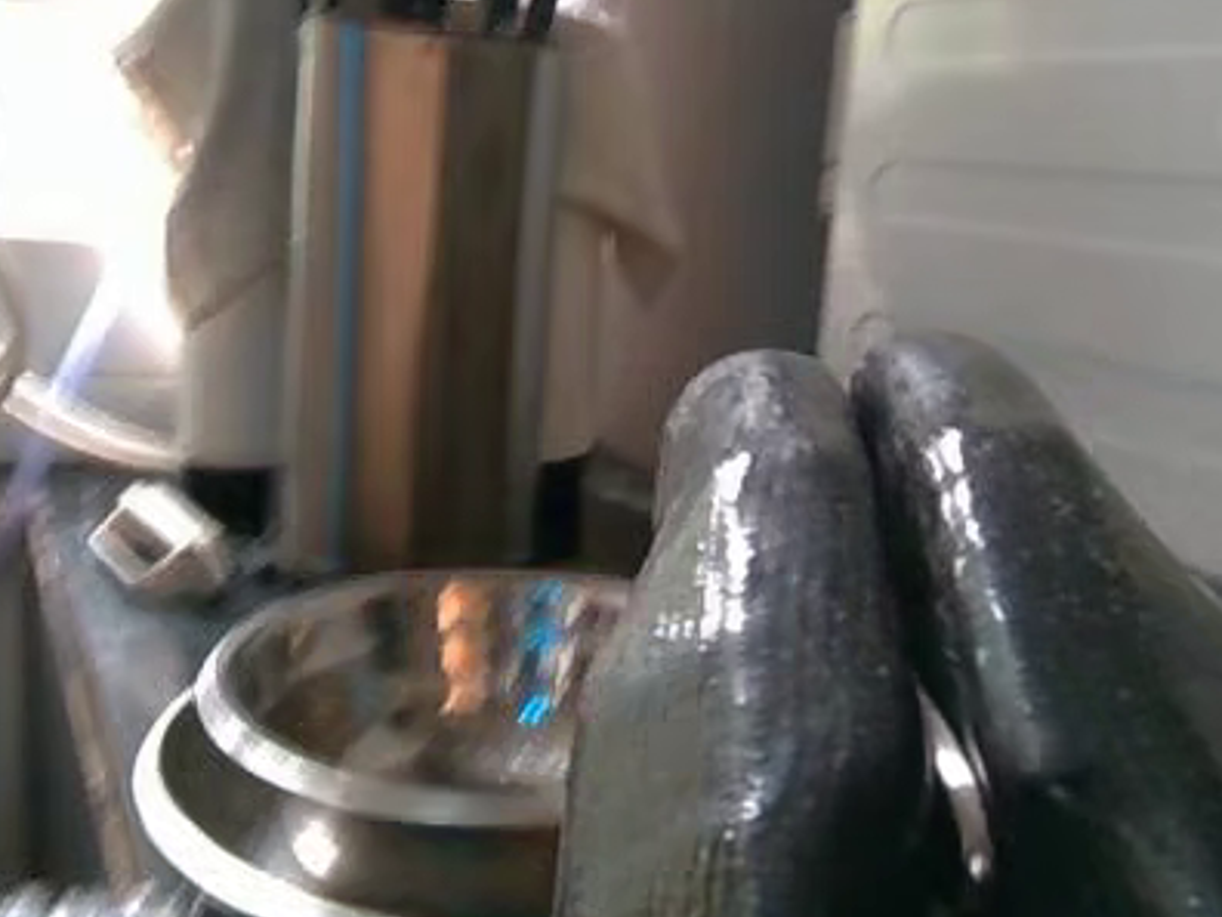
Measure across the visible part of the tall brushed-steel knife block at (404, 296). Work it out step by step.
Physical size ≈ 10.2 cm
Endpoints: (291, 291), (547, 304)
Size in the image = √((547 - 291)² + (304 - 291)²) = 256 px
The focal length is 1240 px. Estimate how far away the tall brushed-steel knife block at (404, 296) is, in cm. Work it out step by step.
Distance from the camera = focal length · physical size / size in the image = 1240 · 10.2 / 256 = 49.4 cm
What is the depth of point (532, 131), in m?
0.50
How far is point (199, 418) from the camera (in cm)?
56.8
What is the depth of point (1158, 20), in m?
0.52
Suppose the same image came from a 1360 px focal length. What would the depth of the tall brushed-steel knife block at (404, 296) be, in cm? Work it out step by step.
Distance from the camera = focal length · physical size / size in the image = 1360 · 10.2 / 256 = 54.2 cm
